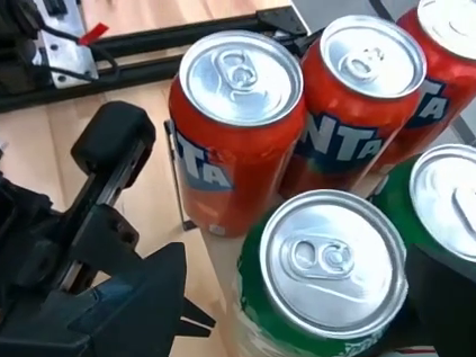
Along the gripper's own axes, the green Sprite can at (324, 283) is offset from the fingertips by 0.008 m to the right, 0.016 m down and 0.013 m forward.
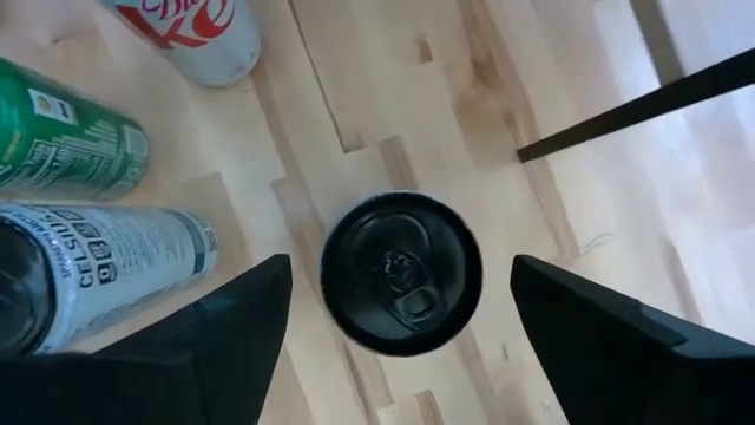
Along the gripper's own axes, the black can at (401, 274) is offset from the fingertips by 0.002 m to the left, 0.008 m down and 0.013 m forward.
